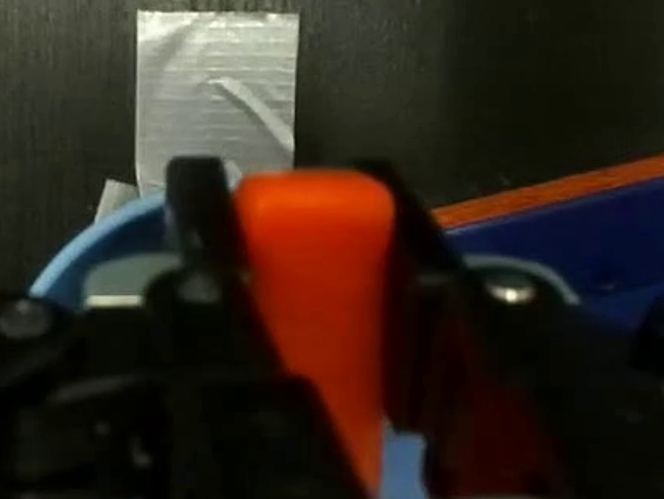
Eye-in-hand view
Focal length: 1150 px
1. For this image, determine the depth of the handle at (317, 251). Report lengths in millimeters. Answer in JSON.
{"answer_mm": 159}
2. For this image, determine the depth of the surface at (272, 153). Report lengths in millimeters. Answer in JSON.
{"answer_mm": 344}
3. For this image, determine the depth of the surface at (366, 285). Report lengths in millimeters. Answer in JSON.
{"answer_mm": 161}
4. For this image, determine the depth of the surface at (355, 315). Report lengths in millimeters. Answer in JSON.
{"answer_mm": 162}
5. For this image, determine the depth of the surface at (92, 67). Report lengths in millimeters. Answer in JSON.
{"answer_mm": 332}
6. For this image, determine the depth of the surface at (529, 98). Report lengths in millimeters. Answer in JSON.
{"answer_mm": 356}
